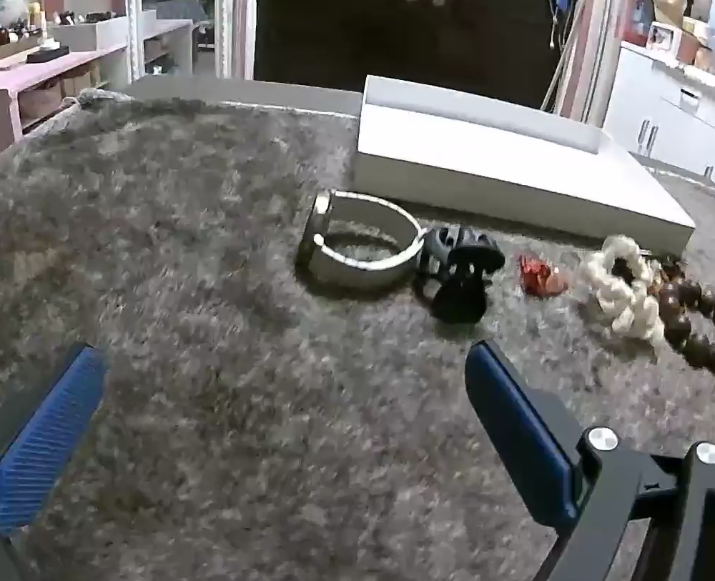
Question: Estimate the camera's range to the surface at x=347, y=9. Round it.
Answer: approximately 162cm

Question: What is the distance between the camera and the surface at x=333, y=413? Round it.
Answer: approximately 18cm

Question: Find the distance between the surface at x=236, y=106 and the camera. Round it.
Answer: approximately 44cm

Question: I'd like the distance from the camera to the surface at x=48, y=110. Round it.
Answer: approximately 108cm

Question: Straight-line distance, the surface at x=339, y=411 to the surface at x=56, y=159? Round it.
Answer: approximately 32cm

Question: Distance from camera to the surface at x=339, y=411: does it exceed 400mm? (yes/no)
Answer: no

